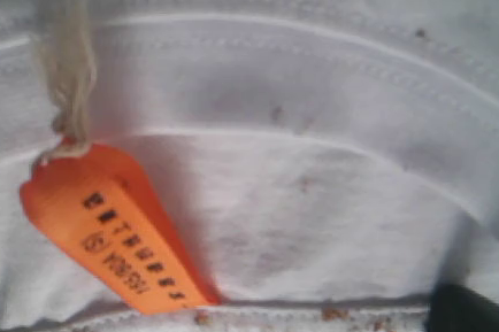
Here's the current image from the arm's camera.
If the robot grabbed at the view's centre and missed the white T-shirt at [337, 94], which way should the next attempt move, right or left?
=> right
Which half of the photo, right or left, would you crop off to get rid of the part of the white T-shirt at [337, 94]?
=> right
